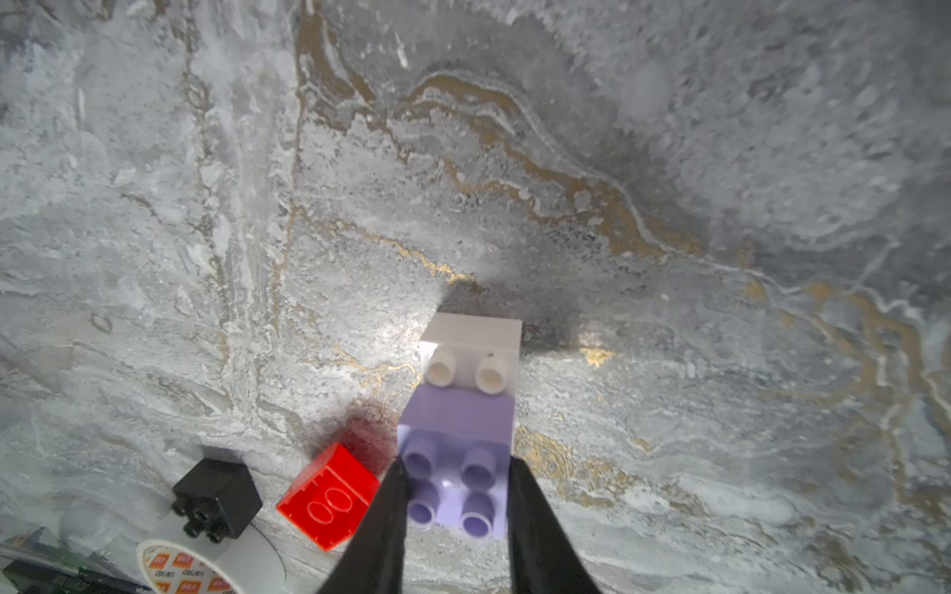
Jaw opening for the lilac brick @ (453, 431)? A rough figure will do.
3 cm

